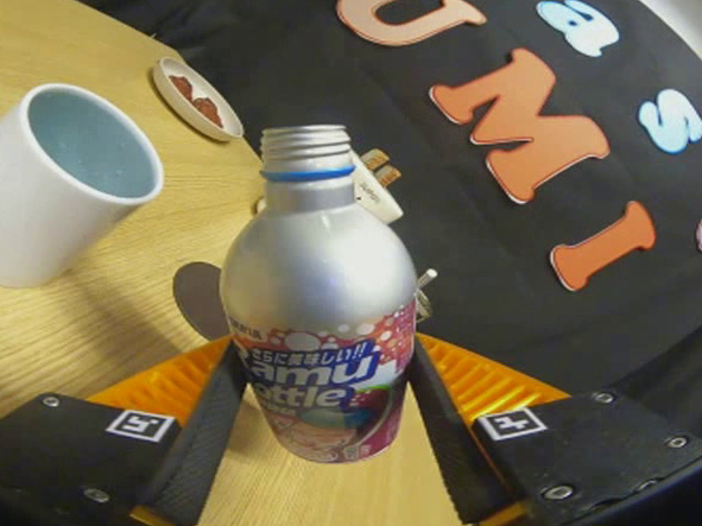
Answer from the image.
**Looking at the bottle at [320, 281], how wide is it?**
6.0cm.

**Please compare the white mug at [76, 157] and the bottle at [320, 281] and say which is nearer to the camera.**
The bottle.

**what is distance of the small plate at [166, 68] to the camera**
52.0cm.

